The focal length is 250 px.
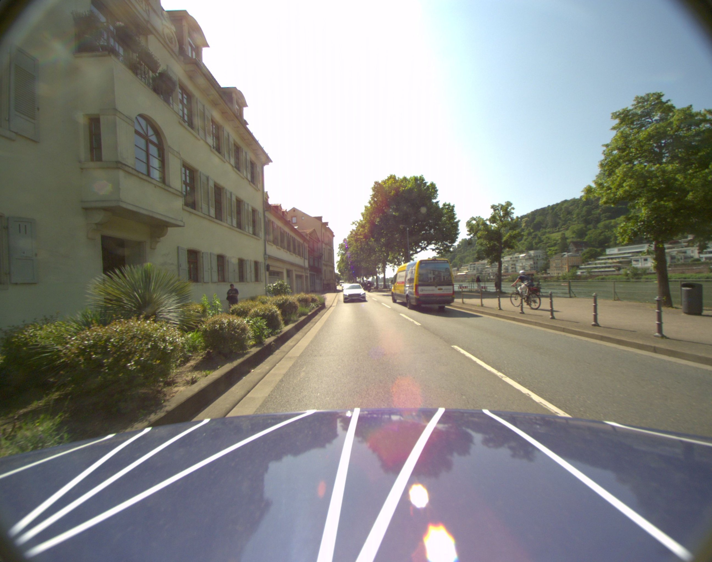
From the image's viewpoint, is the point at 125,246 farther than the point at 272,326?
Yes

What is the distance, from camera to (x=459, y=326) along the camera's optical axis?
880cm

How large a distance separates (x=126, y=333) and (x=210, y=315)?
3217 mm

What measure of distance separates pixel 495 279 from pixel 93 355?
26052 millimetres

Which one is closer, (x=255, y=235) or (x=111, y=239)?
(x=111, y=239)

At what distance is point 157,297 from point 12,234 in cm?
460

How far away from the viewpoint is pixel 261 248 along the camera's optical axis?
18.5m

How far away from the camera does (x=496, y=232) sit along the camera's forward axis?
21.9 meters

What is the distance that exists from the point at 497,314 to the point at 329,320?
7282 millimetres

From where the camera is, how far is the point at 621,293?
12238 millimetres

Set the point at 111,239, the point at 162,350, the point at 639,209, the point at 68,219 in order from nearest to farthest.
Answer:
1. the point at 162,350
2. the point at 68,219
3. the point at 111,239
4. the point at 639,209

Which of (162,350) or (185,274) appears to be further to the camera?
(185,274)

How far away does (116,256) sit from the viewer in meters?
8.55

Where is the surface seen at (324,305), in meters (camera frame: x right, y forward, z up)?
(-2.06, 15.82, -1.37)

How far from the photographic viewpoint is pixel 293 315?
8.56 m

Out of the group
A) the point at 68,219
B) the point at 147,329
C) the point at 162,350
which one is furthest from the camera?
the point at 68,219

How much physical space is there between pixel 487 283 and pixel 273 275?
65.5 feet

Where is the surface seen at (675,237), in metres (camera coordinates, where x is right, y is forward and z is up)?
(11.20, 8.81, 1.62)

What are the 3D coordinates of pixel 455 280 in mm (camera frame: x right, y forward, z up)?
(4632, 11767, 170)

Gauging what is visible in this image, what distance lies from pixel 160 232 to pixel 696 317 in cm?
1775

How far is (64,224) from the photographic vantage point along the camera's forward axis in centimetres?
636

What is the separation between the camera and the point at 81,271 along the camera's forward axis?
6725 mm

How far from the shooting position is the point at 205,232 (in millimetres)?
12064
